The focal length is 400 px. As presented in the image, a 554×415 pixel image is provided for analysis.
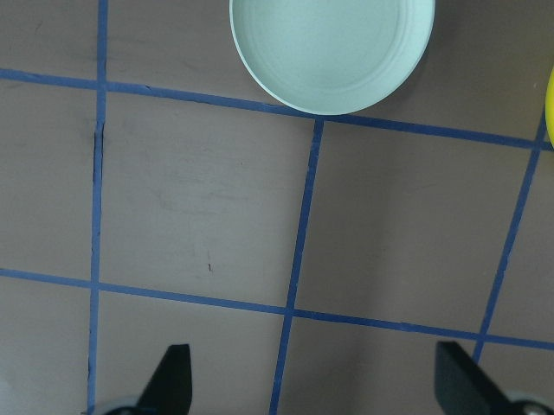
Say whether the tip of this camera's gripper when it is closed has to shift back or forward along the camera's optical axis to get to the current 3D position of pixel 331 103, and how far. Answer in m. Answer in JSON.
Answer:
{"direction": "forward", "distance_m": 0.257}

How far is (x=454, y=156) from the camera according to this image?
0.44 m

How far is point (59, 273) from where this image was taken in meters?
0.49

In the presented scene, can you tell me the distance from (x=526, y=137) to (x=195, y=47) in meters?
0.37

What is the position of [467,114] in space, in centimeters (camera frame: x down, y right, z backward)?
(-10.0, 20.2, -43.3)

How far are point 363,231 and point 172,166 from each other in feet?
0.76

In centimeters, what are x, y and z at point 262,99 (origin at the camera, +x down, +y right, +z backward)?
(-11.7, -2.0, -43.6)

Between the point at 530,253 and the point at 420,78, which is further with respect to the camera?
the point at 530,253

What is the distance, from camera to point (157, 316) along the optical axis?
501mm

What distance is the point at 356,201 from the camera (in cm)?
45.9

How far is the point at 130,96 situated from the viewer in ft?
1.44

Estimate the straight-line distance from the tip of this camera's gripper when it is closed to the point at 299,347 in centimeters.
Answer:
36.5

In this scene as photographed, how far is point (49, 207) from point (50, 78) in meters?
0.15

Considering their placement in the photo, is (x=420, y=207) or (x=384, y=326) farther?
(x=384, y=326)

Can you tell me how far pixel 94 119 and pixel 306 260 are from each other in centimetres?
29.0

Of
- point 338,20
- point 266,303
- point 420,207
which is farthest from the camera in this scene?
point 266,303

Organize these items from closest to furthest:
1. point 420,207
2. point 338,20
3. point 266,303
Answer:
point 338,20 < point 420,207 < point 266,303

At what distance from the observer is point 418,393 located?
516 millimetres

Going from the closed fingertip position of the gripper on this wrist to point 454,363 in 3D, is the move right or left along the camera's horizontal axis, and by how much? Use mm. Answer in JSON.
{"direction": "right", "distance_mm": 45}

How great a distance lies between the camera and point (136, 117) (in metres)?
0.44

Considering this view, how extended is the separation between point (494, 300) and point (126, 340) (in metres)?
0.46

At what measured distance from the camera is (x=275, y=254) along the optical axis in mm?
477

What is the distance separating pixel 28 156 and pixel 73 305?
0.19m

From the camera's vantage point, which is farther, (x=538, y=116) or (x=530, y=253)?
(x=530, y=253)

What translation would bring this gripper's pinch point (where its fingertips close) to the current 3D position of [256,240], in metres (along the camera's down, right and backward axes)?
(-0.018, -0.040, -0.313)

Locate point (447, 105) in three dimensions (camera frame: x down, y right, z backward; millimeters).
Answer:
(-109, 180, -432)

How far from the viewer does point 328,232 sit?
0.47 meters
